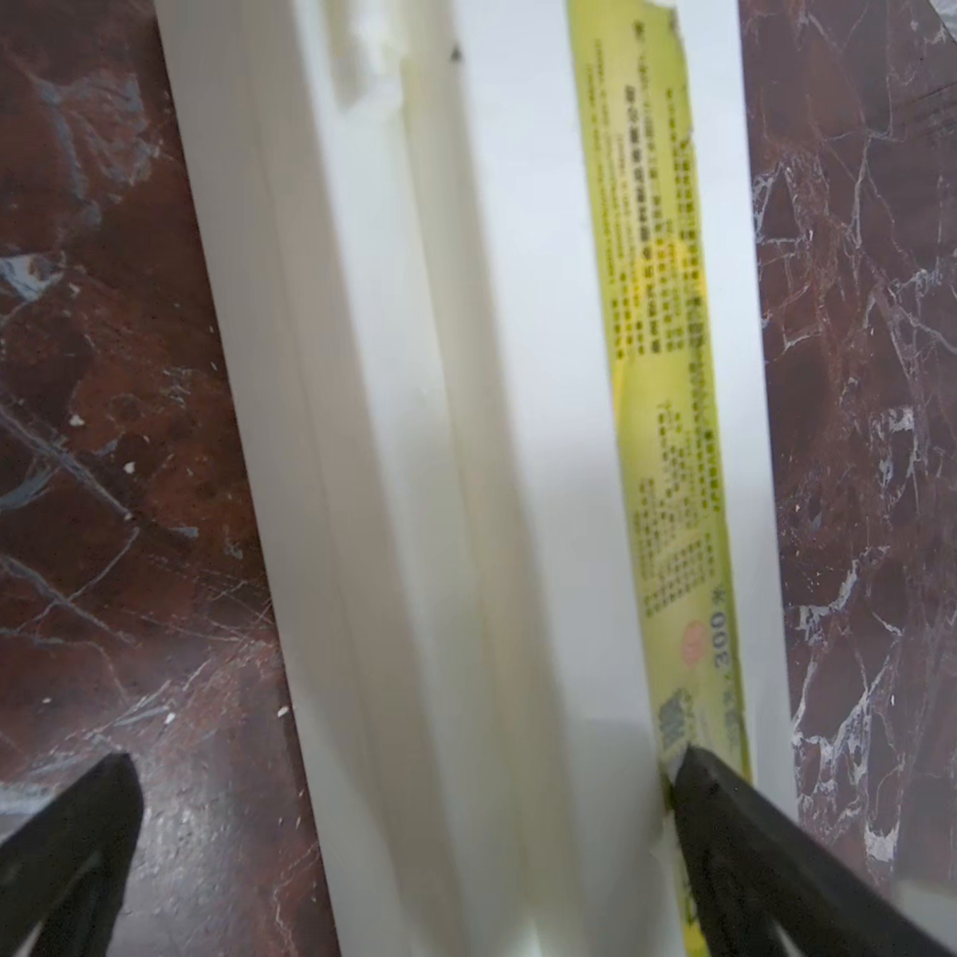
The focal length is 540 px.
measured fingertip distance to the yellow-green label at x=627, y=45 (cm)	12.3
